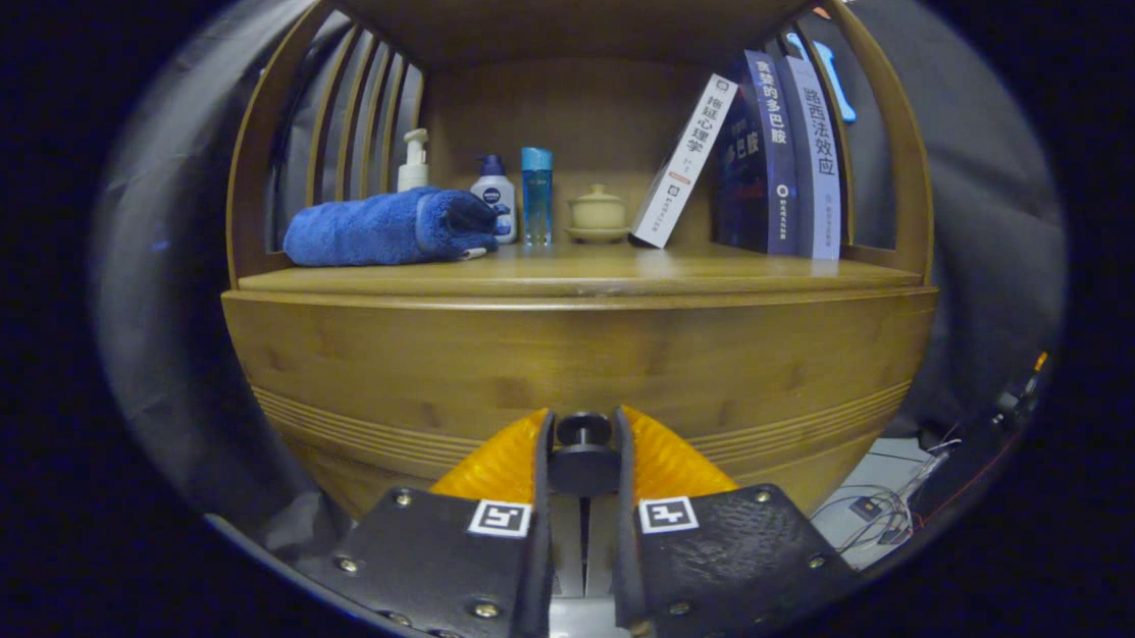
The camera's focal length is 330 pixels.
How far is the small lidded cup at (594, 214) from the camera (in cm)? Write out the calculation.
Actual span: about 6.9 cm
Endpoints: (570, 214), (626, 214)
Span in the image = 626 - 570 = 56 px
Depth = focal length * actual span / span in the image = 330 * 6.9 / 56 = 40.7 cm
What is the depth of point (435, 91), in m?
0.43
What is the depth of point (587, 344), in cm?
15.4
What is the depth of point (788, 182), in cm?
27.6
